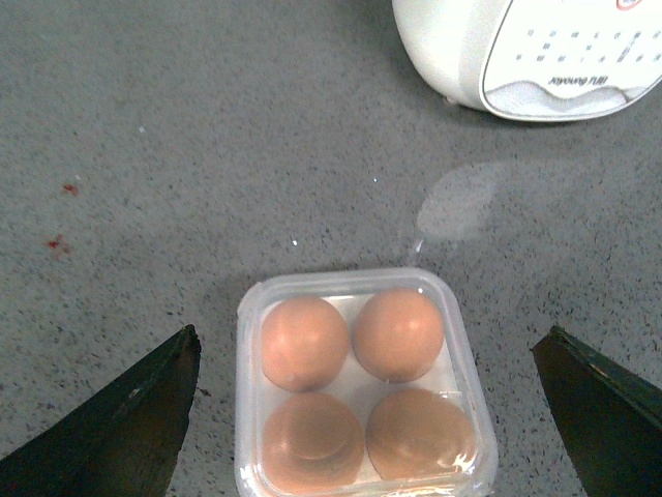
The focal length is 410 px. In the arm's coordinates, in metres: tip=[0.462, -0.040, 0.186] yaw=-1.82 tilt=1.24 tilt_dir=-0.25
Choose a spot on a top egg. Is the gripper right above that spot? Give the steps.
Top egg: pixel (398, 330)
Going straight down, the gripper lands at: (348, 431)
Gap right in the image ≈ 0.021 m
Gap up in the image ≈ 0.039 m
Image right, in the arm's axes = (cos(yaw), sin(yaw)) = (cos(-1.82), sin(-1.82)) = (-0.247, -0.969)
Image up, in the arm's axes = (-sin(yaw), cos(yaw)) = (0.969, -0.247)
Move = gap right · image right + gap up · image up = 0.021 · (-0.247, -0.969) + 0.039 · (0.969, -0.247) = (0.033, -0.030) m
Target = tip + move = (0.462, -0.040) + (0.033, -0.030) = (0.495, -0.070) m
Distance to move = √(0.033² + (-0.030)²) = 0.045 m
Lined up (within 0.02 m)? 0.045 ≥ 0.02, so no
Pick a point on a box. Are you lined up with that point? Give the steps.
Box: pixel (451, 378)
Going straight down, the gripper lands at: (348, 431)
Gap right in the image ≈ 0.044 m
Gap up in the image ≈ 0.023 m
Image right, in the arm's axes = (cos(yaw), sin(yaw)) = (cos(-1.82), sin(-1.82)) = (-0.247, -0.969)
Image up, in the arm's axes = (-sin(yaw), cos(yaw)) = (0.969, -0.247)
Move = gap right · image right + gap up · image up = 0.044 · (-0.247, -0.969) + 0.023 · (0.969, -0.247) = (0.011, -0.048) m
Target = tip + move = (0.462, -0.040) + (0.011, -0.048) = (0.473, -0.088) m
Distance to move = √(0.011² + (-0.048)²) = 0.049 m
Lined up (within 0.02 m)? 0.049 ≥ 0.02, so no
